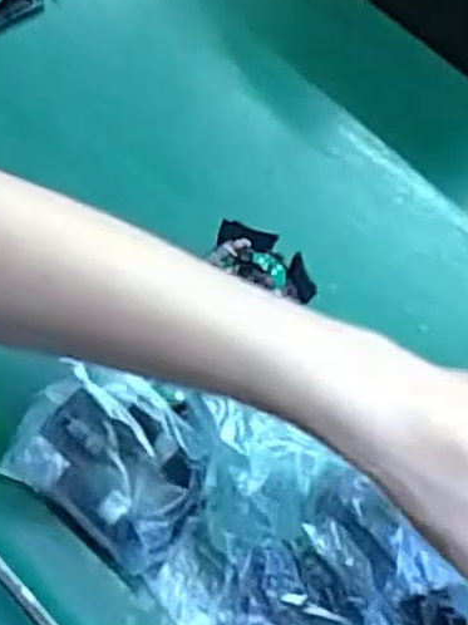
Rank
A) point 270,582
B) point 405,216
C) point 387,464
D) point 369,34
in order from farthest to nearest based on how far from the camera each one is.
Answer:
point 369,34
point 405,216
point 270,582
point 387,464

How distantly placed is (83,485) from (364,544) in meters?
0.112

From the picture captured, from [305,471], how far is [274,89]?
23.5 cm

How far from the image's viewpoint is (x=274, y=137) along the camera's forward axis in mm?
494

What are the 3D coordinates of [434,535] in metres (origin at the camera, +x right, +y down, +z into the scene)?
(0.055, 0.061, 0.255)

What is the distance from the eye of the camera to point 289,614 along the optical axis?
13.86 inches

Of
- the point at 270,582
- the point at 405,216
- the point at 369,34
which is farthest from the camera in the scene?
the point at 369,34

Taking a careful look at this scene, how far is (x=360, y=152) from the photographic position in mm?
487

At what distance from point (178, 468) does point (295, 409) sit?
0.106 metres

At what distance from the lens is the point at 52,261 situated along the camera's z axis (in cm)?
28.1

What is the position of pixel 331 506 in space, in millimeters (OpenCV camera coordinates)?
(39, 76, 366)

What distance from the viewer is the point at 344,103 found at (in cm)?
50.5

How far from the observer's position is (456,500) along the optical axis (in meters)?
0.250

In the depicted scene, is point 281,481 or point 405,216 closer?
point 281,481

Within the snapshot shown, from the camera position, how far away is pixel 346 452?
261 mm

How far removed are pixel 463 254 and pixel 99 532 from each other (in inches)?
9.06

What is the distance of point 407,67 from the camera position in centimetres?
51.3

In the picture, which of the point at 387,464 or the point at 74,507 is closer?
the point at 387,464

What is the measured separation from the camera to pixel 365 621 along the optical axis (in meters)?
0.351

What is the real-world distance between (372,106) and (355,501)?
23.4 centimetres

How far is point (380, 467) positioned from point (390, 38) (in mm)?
333

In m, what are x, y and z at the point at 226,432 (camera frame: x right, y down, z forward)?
(-0.003, 0.047, 0.360)

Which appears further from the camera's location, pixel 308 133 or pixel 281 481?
pixel 308 133
